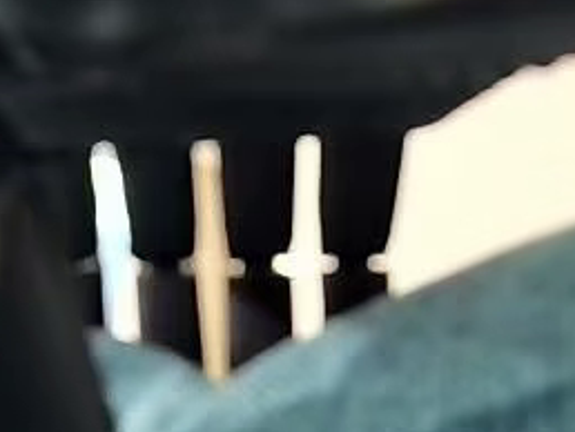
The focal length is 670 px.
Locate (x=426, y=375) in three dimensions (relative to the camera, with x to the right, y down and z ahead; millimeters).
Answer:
(20, 24, 98)

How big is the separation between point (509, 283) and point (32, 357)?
0.068 m

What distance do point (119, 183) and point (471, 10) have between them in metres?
0.092

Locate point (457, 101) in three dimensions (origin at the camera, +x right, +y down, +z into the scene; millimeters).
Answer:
(18, -12, 73)

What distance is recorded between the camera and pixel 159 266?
0.150 meters

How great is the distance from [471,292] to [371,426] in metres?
0.025

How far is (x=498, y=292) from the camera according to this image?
10.1cm

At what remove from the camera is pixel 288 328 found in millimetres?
150

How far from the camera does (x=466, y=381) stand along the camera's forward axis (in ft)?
0.321

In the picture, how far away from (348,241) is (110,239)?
5.0cm

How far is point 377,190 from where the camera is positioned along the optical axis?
0.139m

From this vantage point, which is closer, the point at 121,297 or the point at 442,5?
the point at 442,5

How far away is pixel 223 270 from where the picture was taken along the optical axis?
152mm

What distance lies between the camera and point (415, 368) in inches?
3.89

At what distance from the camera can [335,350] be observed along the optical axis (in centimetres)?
10.3

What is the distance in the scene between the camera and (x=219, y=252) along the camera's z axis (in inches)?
5.89

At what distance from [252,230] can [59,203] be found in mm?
52

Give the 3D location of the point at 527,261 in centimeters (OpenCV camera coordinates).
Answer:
(3.5, 0.7, 10.1)

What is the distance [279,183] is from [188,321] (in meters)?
0.039

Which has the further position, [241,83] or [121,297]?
[121,297]
